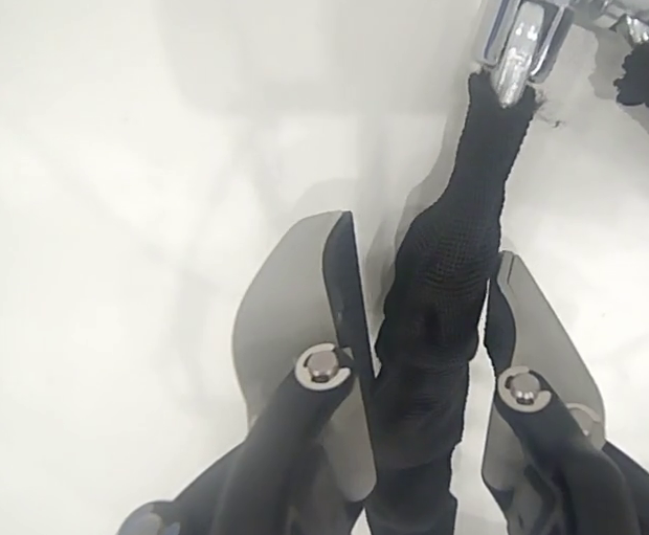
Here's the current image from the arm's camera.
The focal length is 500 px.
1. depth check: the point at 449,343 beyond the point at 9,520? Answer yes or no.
no
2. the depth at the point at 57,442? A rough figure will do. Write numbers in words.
twenty-one centimetres
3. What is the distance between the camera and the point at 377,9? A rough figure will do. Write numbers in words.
eleven centimetres
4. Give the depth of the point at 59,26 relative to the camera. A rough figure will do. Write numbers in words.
thirteen centimetres
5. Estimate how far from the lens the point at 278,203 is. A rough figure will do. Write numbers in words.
fourteen centimetres
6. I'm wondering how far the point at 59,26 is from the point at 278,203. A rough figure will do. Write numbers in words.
six centimetres
